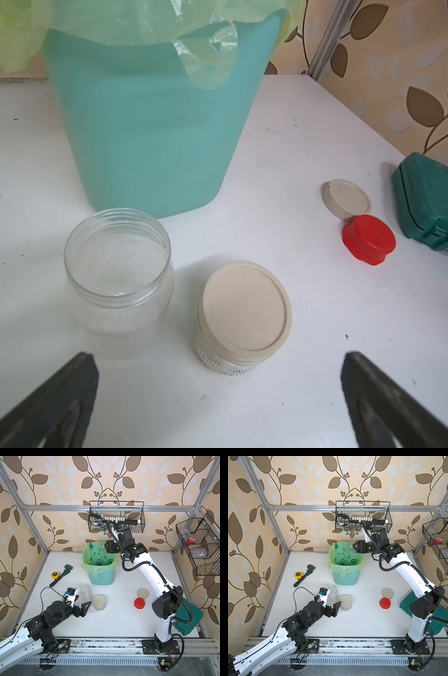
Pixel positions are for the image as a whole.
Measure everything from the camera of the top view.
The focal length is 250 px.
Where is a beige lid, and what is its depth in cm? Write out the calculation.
Location: (243, 310)
Edges: (198, 311), (290, 311)
Size in pixels = 290 − 198 = 92 px
Real size ≈ 8.0 cm
Depth = focal length × real size ÷ size in pixels = 250 × 8.0 ÷ 92 = 21.7 cm
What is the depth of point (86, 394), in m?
0.088
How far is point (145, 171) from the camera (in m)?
0.250
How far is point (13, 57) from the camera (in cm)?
17.5
